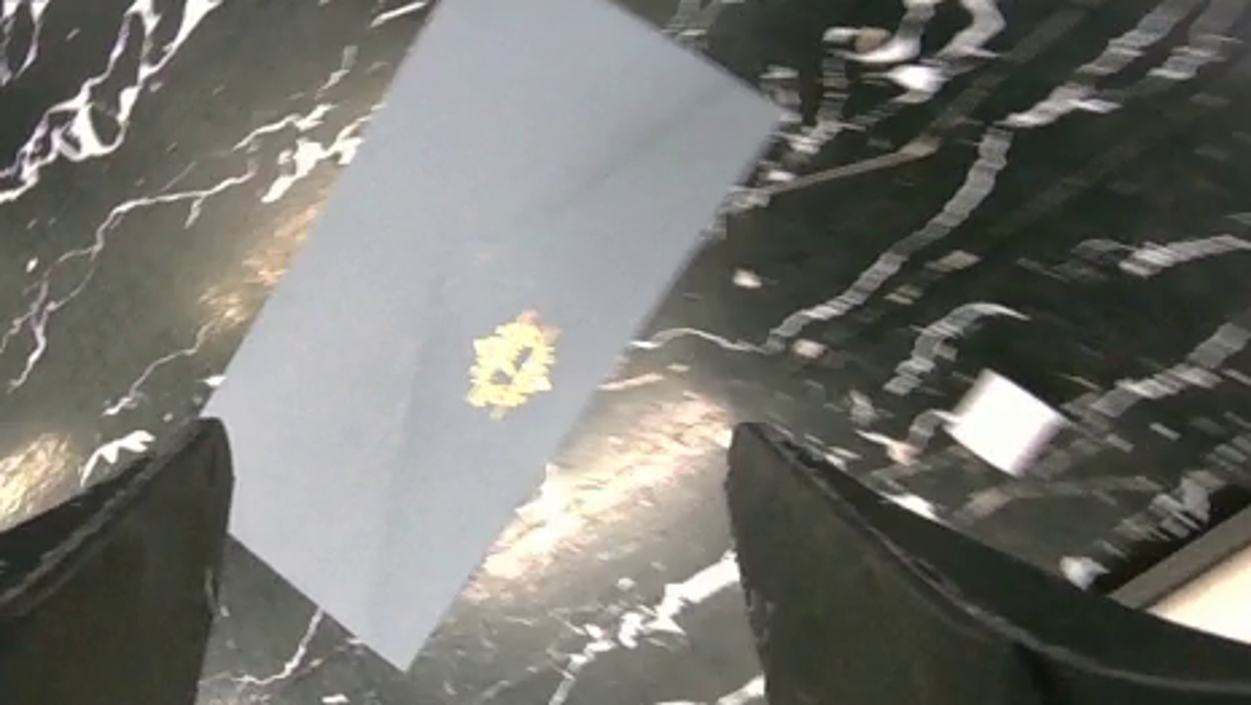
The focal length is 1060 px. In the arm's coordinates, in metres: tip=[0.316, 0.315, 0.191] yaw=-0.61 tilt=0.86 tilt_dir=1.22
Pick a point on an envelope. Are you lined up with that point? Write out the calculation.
Envelope: at (547, 160)
Where the gripper would land if lowered vertically: (655, 341)
Offset right in the image ≈ -0.032 m
Offset up in the image ≈ 0.057 m
Image right, in the arm's axes = (cos(yaw), sin(yaw)) = (cos(-0.61), sin(-0.61)) = (0.820, -0.573)
Image up, in the arm's axes = (-sin(yaw), cos(yaw)) = (0.573, 0.820)
Move = offset right · image right + offset up · image up = -0.032 · (0.820, -0.573) + 0.057 · (0.573, 0.820) = (0.006, 0.065) m
Goal = tip + move = (0.316, 0.315) + (0.006, 0.065) = (0.322, 0.380) m
Length of the move = √(0.006² + 0.065²) = 0.065 m
Lined up (within 0.02 m)? 0.065 ≥ 0.02, so no
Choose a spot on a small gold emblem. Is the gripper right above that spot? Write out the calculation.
Small gold emblem: at (512, 361)
Where the gripper would land if lowered vertically: (655, 341)
Offset right in the image ≈ -0.045 m
Offset up in the image ≈ -0.007 m
Image right, in the arm's axes = (cos(yaw), sin(yaw)) = (cos(-0.61), sin(-0.61)) = (0.820, -0.573)
Image up, in the arm's axes = (-sin(yaw), cos(yaw)) = (0.573, 0.820)
Move = offset right · image right + offset up · image up = -0.045 · (0.820, -0.573) + (-0.007) · (0.573, 0.820) = (-0.041, 0.020) m
Goal = tip + move = (0.316, 0.315) + (-0.041, 0.020) = (0.275, 0.335) m
Length of the move = √((-0.041)² + 0.020²) = 0.046 m
Lined up (within 0.02 m)? 0.046 ≥ 0.02, so no
